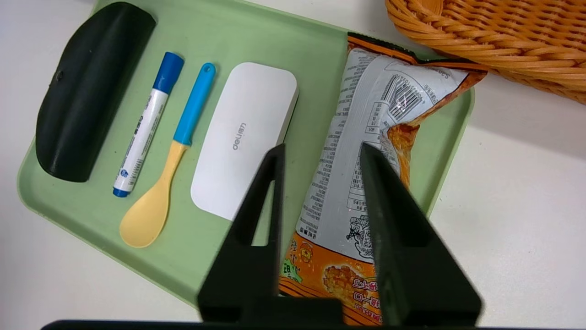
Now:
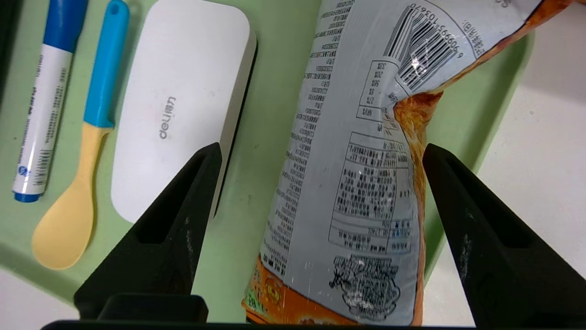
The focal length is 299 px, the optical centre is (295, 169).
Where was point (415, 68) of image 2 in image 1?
[398, 108]
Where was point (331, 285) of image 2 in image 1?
[348, 237]
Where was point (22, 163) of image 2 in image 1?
[124, 167]
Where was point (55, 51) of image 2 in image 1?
[159, 93]
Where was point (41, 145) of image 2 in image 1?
[139, 155]
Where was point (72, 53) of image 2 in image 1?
[168, 95]
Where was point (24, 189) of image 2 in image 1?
[121, 187]
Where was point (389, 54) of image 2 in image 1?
[383, 99]
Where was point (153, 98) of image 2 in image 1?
[230, 123]
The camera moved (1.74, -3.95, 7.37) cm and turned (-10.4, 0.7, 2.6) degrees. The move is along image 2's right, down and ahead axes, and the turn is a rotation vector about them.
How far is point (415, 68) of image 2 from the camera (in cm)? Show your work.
Same point in image 1: (398, 108)
Lens distortion: small
With the camera's turn undone = (398, 108) rotated by (10.4, -0.7, -2.6) degrees = (395, 44)
Shift in y = 44 - 68 = -24 px
Pixels from centre = 44 - 169 = -125 px
Depth = (focal length × move down - pixels from centre × move ahead) / shift = (299 × (-3.95) - (-125) × 7.37) / (-24) = (-1181.05 - (-921.25)) / (-24) = -259.8 / (-24) = 10.8 cm
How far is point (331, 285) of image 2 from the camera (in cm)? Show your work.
Same point in image 1: (348, 237)
Lens distortion: small
With the camera's turn undone = (348, 237) rotated by (10.4, -0.7, -2.6) degrees = (345, 179)
Shift in y = 179 - 285 = -106 px
Pixels from centre = 179 - 169 = 10 px
Depth = (focal length × move down - pixels from centre × move ahead) / shift = (299 × (-3.95) - 10 × 7.37) / (-106) = (-1181.05 - 73.7) / (-106) = -1254.75 / (-106) = 11.8 cm
